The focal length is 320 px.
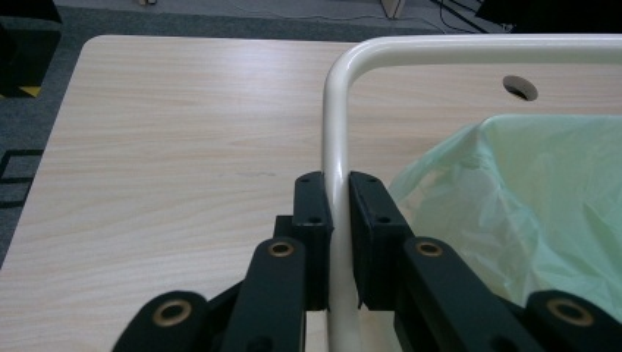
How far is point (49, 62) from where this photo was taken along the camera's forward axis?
1168 millimetres

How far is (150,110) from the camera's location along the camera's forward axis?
325 millimetres

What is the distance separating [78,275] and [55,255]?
26mm

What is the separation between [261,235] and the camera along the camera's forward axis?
0.271 metres

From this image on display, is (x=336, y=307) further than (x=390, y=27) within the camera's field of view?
No

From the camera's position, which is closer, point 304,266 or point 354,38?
point 304,266

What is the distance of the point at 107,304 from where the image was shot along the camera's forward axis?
0.228 metres

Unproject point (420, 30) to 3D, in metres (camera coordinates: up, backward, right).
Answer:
(0.764, -1.649, 0.574)

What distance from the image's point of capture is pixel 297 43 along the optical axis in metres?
0.416

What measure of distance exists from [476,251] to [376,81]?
301 mm

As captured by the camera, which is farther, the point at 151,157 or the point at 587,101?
the point at 587,101

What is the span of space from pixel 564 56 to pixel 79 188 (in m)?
0.341

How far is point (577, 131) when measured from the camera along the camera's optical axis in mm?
186

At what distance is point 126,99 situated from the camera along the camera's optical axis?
329 mm

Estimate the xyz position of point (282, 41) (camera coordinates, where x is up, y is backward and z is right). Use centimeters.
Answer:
(17.6, -41.5, -3.6)

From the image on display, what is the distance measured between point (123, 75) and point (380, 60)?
320mm

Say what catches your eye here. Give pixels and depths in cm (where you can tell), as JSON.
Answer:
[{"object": "bag", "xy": [528, 204]}, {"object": "tube", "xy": [336, 182], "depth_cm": 9.9}]

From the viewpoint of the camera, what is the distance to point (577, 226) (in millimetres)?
192
